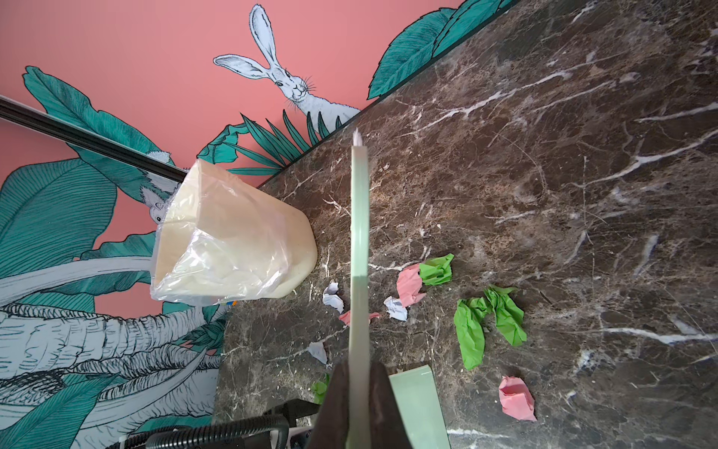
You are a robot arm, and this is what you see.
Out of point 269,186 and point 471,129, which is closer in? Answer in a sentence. Point 471,129 is closest.
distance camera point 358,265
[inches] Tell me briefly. Roughly 4.0 inches.
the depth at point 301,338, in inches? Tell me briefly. Approximately 22.2 inches.
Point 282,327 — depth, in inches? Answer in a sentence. It's roughly 24.4 inches from the lens.
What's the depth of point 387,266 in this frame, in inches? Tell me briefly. 18.1 inches or so.
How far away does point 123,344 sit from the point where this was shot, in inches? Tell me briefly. Roughly 26.4 inches from the viewpoint.
